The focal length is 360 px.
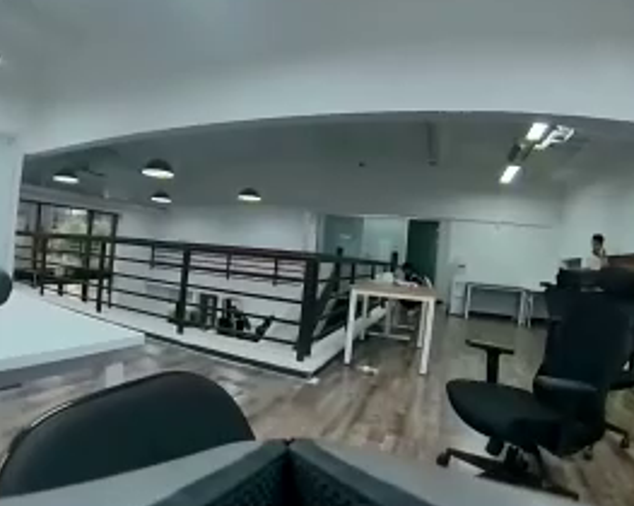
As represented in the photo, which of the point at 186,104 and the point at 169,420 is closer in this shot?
the point at 169,420

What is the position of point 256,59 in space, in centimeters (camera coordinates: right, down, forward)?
(-55.2, -185.6, 320.6)

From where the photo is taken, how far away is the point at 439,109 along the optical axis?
264.3cm

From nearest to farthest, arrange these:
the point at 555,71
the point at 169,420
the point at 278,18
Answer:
the point at 169,420
the point at 555,71
the point at 278,18

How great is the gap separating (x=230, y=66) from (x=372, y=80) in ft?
4.783

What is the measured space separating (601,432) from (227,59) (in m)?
3.940

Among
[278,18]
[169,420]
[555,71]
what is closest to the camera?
[169,420]

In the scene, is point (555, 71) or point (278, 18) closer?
point (555, 71)

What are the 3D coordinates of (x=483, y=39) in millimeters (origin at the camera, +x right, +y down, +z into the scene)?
(1325, -1669, 2529)

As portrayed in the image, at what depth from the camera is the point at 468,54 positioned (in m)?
2.571

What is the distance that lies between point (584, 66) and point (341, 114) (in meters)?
1.958

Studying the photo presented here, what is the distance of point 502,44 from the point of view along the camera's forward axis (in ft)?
8.138

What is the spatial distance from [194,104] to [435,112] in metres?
2.342

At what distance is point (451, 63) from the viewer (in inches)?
102.93

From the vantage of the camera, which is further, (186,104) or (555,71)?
(186,104)

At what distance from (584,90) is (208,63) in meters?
3.368

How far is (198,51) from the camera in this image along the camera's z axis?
135.52 inches

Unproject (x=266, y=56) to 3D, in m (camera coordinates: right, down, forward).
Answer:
(-0.455, -1.858, 3.175)

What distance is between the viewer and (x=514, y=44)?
2447mm

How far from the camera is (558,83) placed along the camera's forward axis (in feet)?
7.692

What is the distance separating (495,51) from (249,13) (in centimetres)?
231.1

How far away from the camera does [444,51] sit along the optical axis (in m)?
2.634

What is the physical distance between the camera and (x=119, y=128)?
383.4 centimetres
